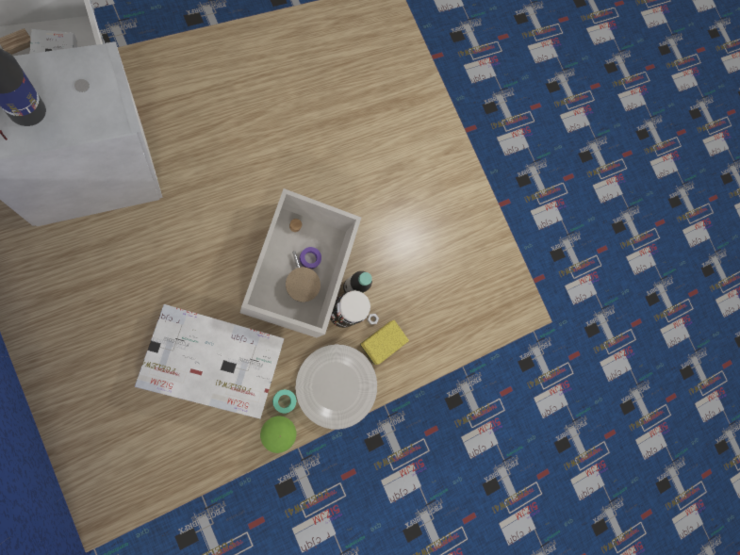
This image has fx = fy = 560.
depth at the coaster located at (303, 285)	1.38 metres.
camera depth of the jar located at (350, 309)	1.29 metres.
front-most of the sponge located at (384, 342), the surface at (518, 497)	The sponge located at (384, 342).
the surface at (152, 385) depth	1.24 metres.
